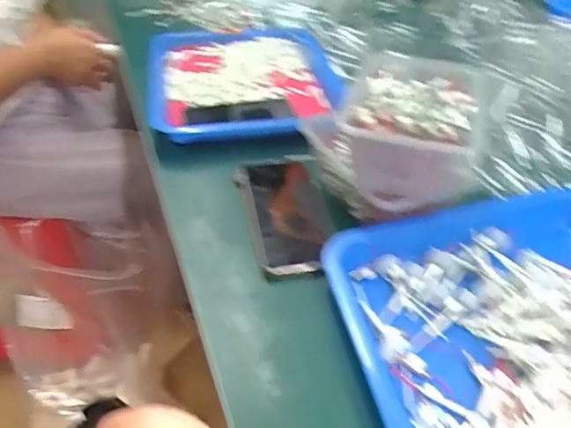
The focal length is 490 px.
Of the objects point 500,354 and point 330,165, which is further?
point 330,165

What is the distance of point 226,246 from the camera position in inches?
18.68

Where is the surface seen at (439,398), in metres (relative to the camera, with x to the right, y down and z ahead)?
(0.107, 0.129, 0.345)

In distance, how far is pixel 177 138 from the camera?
60.2cm

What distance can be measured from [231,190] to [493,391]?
34.4 cm

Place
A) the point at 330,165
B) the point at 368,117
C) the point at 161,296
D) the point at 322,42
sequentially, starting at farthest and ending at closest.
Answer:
the point at 161,296 → the point at 322,42 → the point at 330,165 → the point at 368,117

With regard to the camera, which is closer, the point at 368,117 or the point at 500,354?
the point at 500,354

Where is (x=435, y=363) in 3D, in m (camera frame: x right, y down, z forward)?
(0.112, 0.111, 0.369)

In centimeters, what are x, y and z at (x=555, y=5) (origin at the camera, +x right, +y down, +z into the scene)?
(55.0, -42.4, 100.8)

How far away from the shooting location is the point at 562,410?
32.5 cm

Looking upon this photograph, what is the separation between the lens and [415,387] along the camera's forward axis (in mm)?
356

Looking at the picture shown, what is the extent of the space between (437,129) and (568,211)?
0.466 ft

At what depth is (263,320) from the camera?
1.325 ft

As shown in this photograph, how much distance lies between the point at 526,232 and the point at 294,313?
23.1cm

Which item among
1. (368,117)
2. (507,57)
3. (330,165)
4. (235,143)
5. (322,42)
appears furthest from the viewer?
(507,57)

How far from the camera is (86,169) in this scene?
2.793ft

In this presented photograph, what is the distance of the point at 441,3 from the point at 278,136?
633mm

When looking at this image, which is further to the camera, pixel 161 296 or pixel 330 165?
pixel 161 296

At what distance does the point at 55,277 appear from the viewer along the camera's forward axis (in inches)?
29.73

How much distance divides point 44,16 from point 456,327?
841 mm

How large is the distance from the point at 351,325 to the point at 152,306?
0.743m

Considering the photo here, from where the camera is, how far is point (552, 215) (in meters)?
0.449

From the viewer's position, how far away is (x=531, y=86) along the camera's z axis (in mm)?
660
